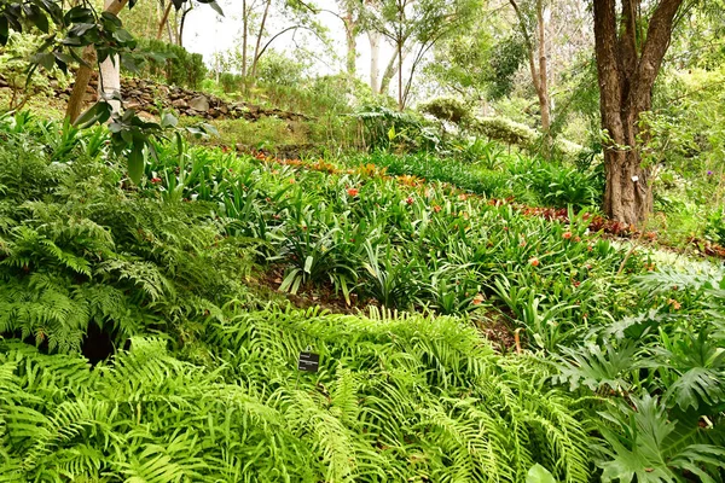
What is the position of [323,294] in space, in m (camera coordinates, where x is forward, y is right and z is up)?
(2.69, -0.22, -0.30)

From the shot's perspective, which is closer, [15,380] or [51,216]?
[15,380]

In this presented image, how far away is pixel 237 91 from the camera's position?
410 inches

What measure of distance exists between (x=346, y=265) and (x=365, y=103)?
6596 mm

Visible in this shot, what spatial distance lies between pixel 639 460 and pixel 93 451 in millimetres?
1578

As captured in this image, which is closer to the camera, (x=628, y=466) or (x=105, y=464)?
(x=105, y=464)

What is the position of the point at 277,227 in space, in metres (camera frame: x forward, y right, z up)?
(2.88, -0.51, 0.08)

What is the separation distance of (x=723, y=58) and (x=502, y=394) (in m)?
8.69

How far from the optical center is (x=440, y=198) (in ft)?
14.8

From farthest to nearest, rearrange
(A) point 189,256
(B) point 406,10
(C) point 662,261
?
1. (B) point 406,10
2. (C) point 662,261
3. (A) point 189,256

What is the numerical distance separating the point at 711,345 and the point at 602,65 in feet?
16.5

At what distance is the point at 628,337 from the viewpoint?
2180 mm

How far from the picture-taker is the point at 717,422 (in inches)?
69.3

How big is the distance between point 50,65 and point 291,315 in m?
1.15

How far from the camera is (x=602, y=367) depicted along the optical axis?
1907 millimetres

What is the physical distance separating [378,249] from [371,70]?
15734 mm

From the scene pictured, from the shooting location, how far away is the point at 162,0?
1.25m

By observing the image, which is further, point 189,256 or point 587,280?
point 587,280

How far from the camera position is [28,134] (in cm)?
282

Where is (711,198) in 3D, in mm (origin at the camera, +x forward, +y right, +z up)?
(4723, 3452, 425)

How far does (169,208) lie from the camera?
74.2 inches

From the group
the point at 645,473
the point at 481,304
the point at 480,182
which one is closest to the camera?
the point at 645,473

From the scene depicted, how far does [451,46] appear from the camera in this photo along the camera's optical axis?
13.2 meters
